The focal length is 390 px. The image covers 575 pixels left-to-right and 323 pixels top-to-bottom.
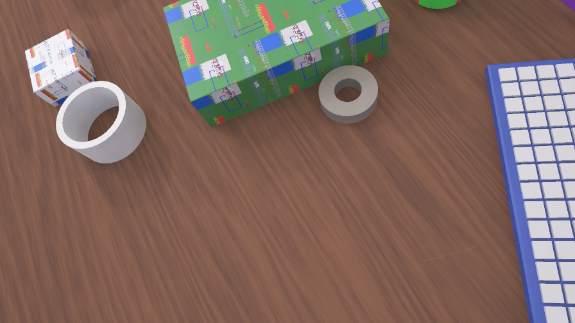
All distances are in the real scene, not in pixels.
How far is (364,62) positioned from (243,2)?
0.543ft

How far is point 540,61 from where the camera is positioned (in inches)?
16.96

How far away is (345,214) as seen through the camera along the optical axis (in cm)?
42.3

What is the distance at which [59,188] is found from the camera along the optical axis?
19.89 inches

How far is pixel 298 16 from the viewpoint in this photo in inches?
17.81

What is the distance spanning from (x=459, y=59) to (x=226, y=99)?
279 millimetres

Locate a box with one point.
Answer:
[268, 47]

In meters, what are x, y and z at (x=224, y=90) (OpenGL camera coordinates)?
(-0.070, 0.080, -0.439)

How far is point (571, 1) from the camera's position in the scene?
28.87 inches

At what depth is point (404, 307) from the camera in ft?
1.242

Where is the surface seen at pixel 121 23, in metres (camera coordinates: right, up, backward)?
(-0.252, 0.210, -0.595)

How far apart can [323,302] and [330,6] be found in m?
0.326

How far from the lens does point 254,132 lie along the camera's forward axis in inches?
18.95

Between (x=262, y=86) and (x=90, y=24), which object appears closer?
(x=262, y=86)

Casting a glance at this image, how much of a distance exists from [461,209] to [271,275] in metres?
0.208

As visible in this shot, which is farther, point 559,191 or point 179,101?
point 179,101

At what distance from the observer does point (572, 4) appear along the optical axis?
0.734 meters

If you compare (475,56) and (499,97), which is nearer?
(499,97)
